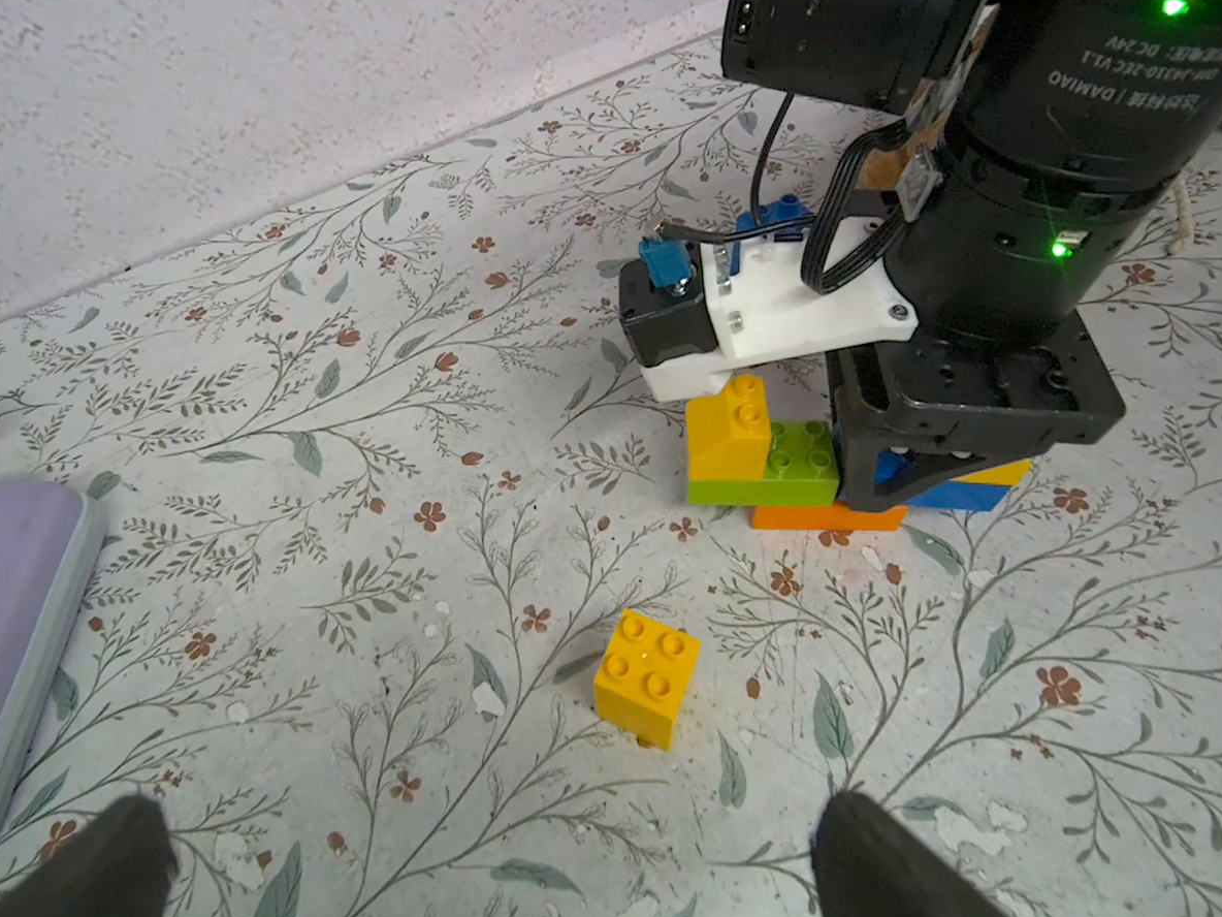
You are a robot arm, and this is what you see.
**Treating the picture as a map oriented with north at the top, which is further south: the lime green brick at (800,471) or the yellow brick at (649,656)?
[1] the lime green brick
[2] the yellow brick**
2

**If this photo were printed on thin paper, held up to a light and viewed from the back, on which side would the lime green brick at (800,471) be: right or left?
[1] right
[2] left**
2

